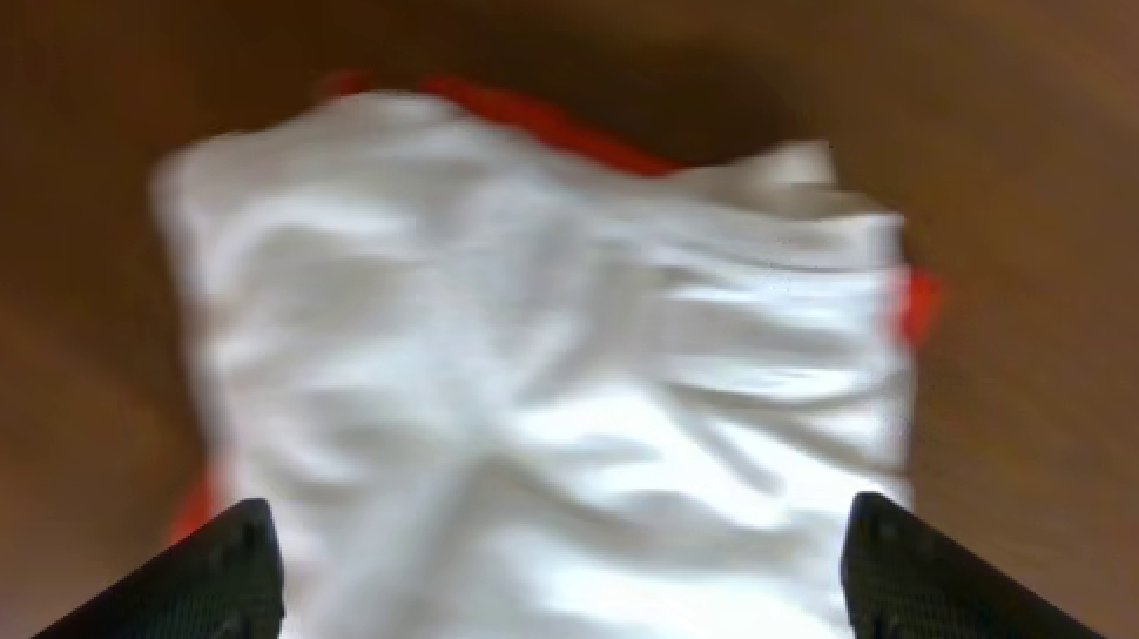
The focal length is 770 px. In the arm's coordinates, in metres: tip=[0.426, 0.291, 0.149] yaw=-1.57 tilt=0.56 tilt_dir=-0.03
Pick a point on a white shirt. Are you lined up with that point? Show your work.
White shirt: at (546, 384)
Where the gripper would land: (558, 441)
Offset right in the picture ≈ -0.003 m
Offset up in the picture ≈ 0.014 m
Picture right, in the arm's axes = (cos(yaw), sin(yaw)) = (cos(-1.57), sin(-1.57)) = (0.001, -1.000)
Picture up, in the arm's axes = (-sin(yaw), cos(yaw)) = (1.000, 0.001)
Move = offset right × picture right + offset up × picture up = -0.003 × (0.001, -1.000) + 0.014 × (1.000, 0.001) = (0.014, 0.003) m
New position = tip + move = (0.426, 0.291) + (0.014, 0.003) = (0.440, 0.294) m
Distance to move = √(0.014² + 0.003²) = 0.014 m
Lined up (within 0.02 m)? 0.014 < 0.02, so yes
